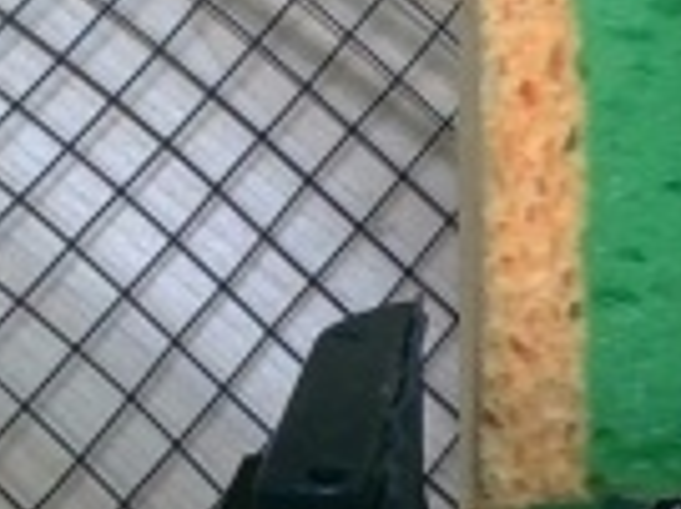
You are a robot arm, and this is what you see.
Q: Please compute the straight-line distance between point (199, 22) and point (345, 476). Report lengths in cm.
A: 15.6cm
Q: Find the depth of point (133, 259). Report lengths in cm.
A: 20.4cm
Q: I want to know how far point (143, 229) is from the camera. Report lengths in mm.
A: 206mm
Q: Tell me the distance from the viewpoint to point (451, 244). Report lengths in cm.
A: 19.9cm
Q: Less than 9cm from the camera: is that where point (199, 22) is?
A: No
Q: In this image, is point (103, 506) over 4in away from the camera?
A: Yes
